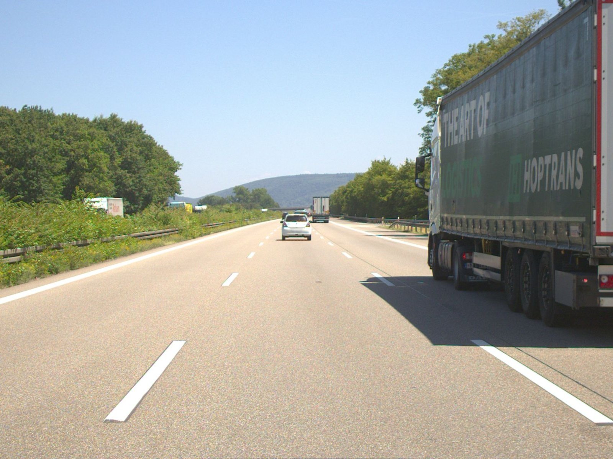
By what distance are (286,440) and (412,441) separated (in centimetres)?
85

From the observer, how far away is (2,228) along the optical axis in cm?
2826

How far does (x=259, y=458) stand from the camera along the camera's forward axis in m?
8.23

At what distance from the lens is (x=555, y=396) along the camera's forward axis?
10994mm

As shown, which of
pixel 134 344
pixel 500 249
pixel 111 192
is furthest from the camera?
pixel 111 192

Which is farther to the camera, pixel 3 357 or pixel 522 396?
pixel 3 357

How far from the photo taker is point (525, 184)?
1946 centimetres

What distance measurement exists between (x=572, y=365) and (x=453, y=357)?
4.24ft

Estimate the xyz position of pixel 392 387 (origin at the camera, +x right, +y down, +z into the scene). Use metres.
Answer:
(0.75, 1.39, 11.59)

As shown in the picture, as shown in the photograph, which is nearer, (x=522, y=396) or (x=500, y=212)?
(x=522, y=396)

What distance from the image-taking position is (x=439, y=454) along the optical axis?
330 inches

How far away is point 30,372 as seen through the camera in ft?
41.4

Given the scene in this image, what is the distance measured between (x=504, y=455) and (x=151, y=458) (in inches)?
87.4

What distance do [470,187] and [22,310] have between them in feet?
29.8

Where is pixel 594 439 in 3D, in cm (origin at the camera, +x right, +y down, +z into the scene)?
(195, 142, 890)

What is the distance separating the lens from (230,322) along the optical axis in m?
18.2

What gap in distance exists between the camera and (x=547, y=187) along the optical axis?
17.7 meters

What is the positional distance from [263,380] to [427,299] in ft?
37.4

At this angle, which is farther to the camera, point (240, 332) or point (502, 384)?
point (240, 332)

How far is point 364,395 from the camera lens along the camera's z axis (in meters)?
11.1

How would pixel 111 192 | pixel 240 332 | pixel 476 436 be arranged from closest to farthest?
pixel 476 436 < pixel 240 332 < pixel 111 192

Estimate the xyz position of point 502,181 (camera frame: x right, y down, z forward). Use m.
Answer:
(3.19, -0.78, 21.43)

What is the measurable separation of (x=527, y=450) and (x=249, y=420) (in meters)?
2.27
